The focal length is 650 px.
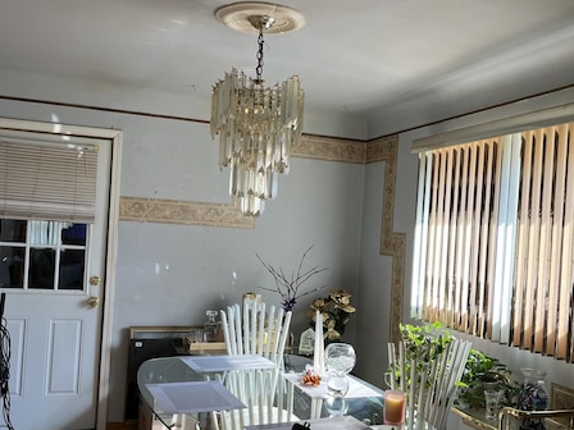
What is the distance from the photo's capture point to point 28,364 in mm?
4560

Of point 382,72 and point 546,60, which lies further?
point 382,72

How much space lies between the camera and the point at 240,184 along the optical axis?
2.87 meters

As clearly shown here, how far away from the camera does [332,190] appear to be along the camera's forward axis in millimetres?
5251

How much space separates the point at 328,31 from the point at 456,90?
1.19 m

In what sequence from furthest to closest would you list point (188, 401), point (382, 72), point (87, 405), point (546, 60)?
point (87, 405), point (382, 72), point (546, 60), point (188, 401)

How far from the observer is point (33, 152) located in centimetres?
456

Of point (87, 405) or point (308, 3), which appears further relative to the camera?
point (87, 405)

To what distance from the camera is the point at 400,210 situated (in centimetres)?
465

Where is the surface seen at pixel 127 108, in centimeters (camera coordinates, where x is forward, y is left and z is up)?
(474, 115, 77)

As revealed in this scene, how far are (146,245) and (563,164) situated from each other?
9.62 feet

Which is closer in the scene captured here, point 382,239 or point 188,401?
point 188,401

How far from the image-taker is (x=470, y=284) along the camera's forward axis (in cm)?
371

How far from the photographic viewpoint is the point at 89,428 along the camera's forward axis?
15.4 feet

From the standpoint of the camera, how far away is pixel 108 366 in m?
4.68

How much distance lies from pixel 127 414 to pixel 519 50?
3576 millimetres

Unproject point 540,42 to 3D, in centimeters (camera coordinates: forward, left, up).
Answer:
(307, -120, 81)

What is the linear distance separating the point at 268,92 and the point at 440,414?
1.58 meters

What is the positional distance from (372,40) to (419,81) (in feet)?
2.86

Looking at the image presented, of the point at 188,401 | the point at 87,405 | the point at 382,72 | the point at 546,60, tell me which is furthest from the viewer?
the point at 87,405

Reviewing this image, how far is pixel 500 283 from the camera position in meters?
3.45

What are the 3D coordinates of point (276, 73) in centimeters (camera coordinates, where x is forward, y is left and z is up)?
(402, 7, 87)

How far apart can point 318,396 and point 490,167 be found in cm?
169
